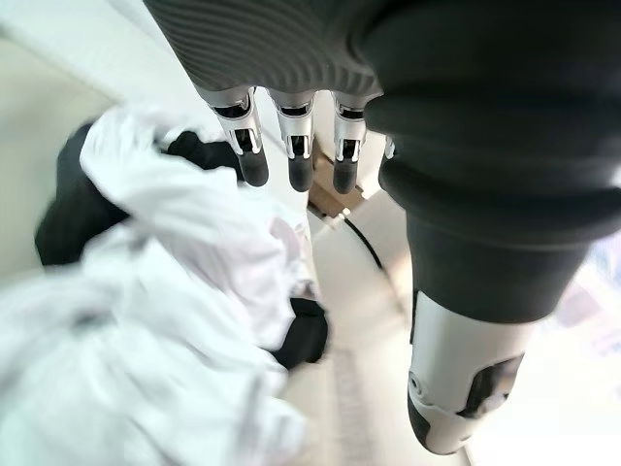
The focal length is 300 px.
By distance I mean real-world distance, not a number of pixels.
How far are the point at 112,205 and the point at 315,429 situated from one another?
0.317 m

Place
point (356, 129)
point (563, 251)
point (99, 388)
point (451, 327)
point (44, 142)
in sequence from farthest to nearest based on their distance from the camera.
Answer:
point (44, 142), point (99, 388), point (356, 129), point (451, 327), point (563, 251)

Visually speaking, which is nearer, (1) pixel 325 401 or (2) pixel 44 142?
(2) pixel 44 142

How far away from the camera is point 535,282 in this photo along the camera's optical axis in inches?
2.40

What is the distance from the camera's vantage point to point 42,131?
27.8 cm

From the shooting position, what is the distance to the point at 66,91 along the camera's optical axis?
32.9 centimetres

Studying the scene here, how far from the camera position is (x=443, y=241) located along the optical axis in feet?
0.208

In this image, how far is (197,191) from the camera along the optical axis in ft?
0.918

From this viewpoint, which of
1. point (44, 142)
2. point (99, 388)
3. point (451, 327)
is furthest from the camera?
point (44, 142)

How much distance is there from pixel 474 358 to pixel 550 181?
0.160 ft

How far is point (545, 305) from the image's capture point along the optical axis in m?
0.067

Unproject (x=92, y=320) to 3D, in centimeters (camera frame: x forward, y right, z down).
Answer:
(22.3, -16.6, 5.1)

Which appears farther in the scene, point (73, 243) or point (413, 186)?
point (73, 243)

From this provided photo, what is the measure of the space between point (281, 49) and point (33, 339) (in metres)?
0.236

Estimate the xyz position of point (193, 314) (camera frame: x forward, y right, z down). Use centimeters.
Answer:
(25.7, -10.5, 5.4)

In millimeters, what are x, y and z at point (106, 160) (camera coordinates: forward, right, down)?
(300, -209, -90)

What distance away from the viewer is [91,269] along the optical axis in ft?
0.795

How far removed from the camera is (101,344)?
0.220 meters

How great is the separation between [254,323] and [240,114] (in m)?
0.250

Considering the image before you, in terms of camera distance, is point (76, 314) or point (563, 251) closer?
point (563, 251)

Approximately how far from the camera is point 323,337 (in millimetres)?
398

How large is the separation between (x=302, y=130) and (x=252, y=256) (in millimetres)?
167

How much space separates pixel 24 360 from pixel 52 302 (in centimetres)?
4.1
